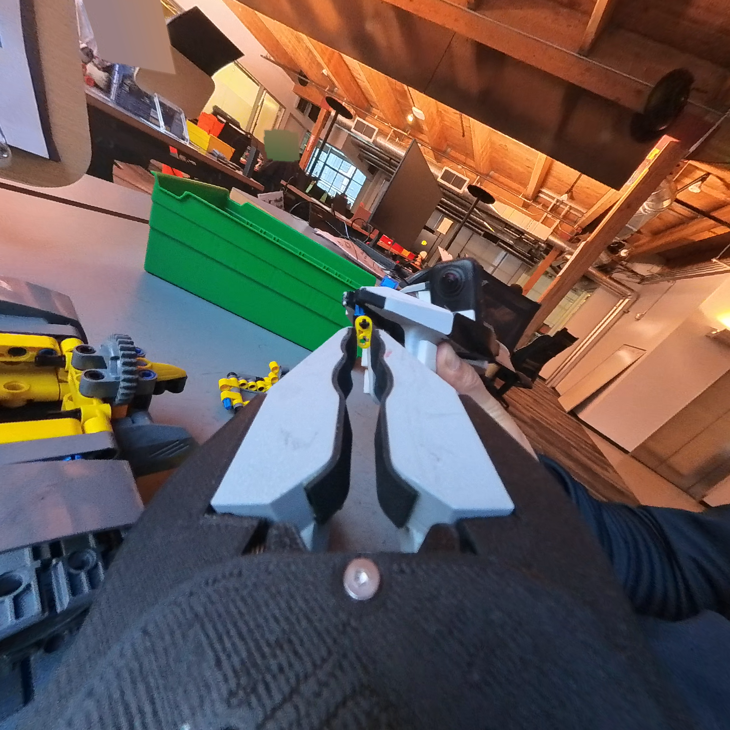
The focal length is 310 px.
Operator: Is it the case that point (547,433) lies farther from the camera than point (210,53)?
Robot: yes
Operator: depth of point (448,90)
Measure in centimetres.
Robot: 346
Operator: Quick one: point (586,520) or point (632,353), which is farther out from the camera?
Robot: point (632,353)
